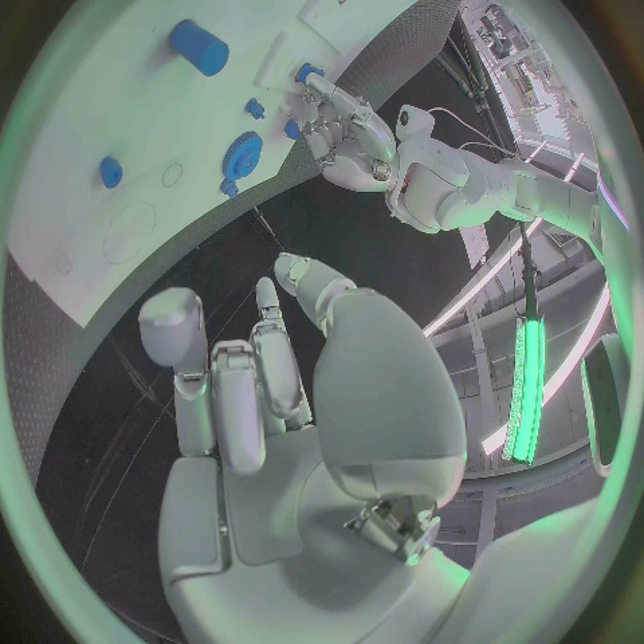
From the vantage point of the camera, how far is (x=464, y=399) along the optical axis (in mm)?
1985

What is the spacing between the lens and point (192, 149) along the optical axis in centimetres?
12.2

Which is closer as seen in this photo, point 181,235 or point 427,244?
point 181,235

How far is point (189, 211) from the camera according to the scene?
19.2 cm

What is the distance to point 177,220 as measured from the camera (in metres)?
0.18

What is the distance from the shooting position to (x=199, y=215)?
219mm

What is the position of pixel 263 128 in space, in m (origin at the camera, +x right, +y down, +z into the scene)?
(-0.070, -0.208, 0.185)

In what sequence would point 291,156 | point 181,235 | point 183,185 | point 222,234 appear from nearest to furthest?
point 183,185 → point 181,235 → point 291,156 → point 222,234

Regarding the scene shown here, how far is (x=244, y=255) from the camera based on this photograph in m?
0.84

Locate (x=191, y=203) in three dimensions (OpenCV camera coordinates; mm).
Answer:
(-161, -122, 183)

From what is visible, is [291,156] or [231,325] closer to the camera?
[291,156]

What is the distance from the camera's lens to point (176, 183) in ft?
0.45

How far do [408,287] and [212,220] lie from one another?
3.008ft

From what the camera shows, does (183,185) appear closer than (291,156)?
Yes

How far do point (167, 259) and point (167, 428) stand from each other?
0.68m

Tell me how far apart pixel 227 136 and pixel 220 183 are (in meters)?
0.07

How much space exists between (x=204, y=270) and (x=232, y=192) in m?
0.62

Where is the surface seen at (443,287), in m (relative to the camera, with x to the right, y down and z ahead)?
(0.721, -0.153, 0.876)

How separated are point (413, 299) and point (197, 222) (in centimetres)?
99.1

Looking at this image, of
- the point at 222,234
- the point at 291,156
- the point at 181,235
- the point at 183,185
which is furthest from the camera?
the point at 222,234

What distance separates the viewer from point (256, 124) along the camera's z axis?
0.552 ft

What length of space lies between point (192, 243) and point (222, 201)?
0.08 metres

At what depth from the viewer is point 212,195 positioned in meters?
0.21
